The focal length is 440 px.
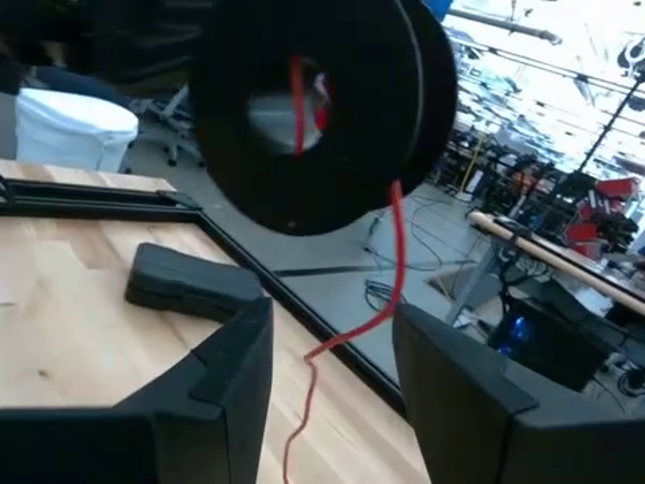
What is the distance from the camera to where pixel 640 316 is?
6.448ft

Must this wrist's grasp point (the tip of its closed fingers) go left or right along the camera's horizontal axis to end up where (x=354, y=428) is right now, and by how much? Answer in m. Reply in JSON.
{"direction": "right", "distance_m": 0.028}

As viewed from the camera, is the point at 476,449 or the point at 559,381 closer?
the point at 476,449

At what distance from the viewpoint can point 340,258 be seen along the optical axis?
3128mm

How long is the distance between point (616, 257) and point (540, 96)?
2168mm

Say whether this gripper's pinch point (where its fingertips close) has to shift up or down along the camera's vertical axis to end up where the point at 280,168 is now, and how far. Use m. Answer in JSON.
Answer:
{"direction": "up", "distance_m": 0.038}

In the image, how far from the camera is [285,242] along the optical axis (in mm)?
2937

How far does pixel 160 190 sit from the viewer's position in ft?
2.410

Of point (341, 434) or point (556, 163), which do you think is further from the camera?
point (556, 163)

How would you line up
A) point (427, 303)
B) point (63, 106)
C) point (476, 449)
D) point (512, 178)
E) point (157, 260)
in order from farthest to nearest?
1. point (512, 178)
2. point (427, 303)
3. point (63, 106)
4. point (157, 260)
5. point (476, 449)

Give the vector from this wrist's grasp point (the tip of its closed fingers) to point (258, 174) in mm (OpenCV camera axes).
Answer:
(-20, -37, 4)

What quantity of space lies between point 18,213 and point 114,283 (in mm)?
163

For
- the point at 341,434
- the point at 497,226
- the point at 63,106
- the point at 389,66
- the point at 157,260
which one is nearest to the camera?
the point at 389,66

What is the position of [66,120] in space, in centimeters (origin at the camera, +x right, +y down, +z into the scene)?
(-87.8, -41.7, 142.7)

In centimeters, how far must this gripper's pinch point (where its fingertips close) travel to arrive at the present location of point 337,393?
40.4

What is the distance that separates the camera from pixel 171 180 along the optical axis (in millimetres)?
3003

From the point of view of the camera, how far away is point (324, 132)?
10.1 cm

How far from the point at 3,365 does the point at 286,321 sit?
321mm

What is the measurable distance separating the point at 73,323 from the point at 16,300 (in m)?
0.057

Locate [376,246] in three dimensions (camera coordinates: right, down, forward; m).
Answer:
(0.457, 0.040, 3.768)

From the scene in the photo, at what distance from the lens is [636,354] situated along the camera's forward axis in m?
2.129

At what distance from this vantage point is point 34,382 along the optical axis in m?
0.324

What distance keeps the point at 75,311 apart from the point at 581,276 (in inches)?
85.87

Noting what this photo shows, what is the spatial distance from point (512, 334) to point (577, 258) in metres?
0.497

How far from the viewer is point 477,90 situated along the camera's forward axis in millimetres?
4484

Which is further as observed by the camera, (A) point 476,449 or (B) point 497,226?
(B) point 497,226

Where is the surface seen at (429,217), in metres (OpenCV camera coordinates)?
(1.190, -0.280, 4.979)
